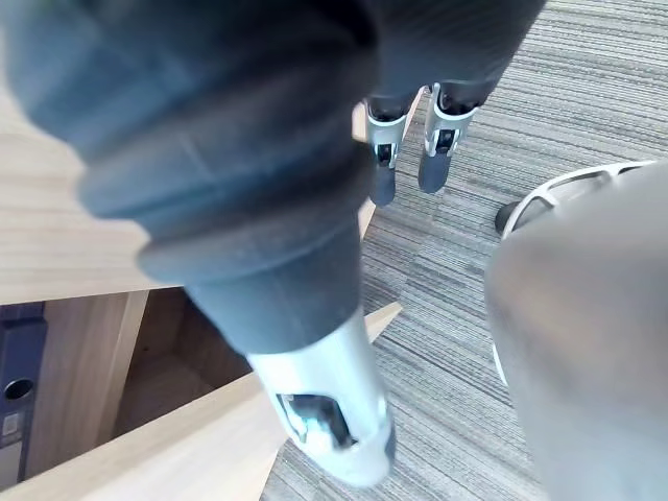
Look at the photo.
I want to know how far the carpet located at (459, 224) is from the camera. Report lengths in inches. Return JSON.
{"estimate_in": 22.8}
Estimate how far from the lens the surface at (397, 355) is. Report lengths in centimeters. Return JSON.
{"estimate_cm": 63.8}
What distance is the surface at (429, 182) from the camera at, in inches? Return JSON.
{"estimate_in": 7.6}
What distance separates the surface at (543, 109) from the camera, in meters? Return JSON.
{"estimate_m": 0.517}
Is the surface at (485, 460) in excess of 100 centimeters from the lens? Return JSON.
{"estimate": false}
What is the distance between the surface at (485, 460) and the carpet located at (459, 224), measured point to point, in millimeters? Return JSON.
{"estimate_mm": 431}
